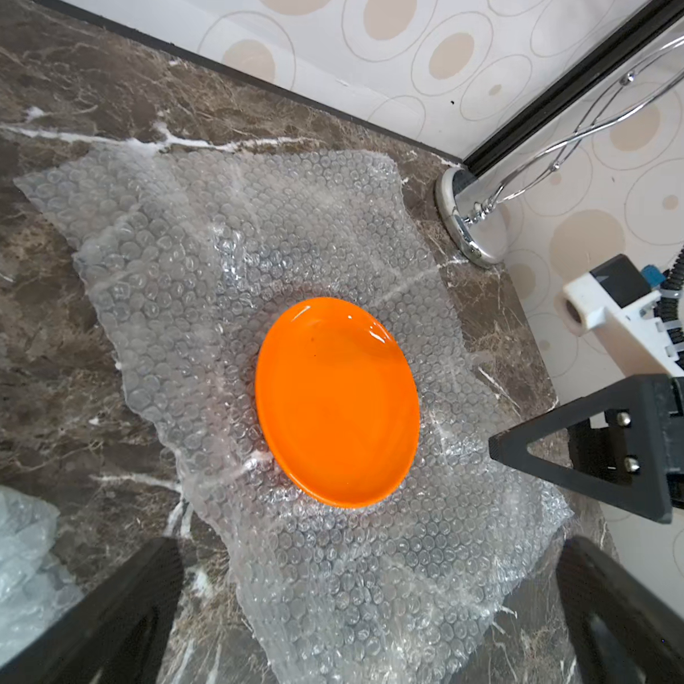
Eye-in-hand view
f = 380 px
<question>If the end effector should aim straight at the bubble wrap sheet at (x=209, y=238), what in-plane move is needed? Measure in metres.</question>
<answer>0.115 left; 0.024 up</answer>
<question>From the fingertips, how far forward (along the gripper axis) is the orange plate at (x=338, y=407)? Measure in metres. Leave out the unit.</question>
<answer>0.190</answer>
<question>Figure out whether the orange plate at (x=338, y=407) lies left or right of the hand.</question>
<answer>left</answer>
<question>Tell me the along-axis distance from the gripper's tips to the bubble wrap sheet at (x=209, y=238). Measure in metres. Leave out the unit.</question>
<answer>0.221</answer>
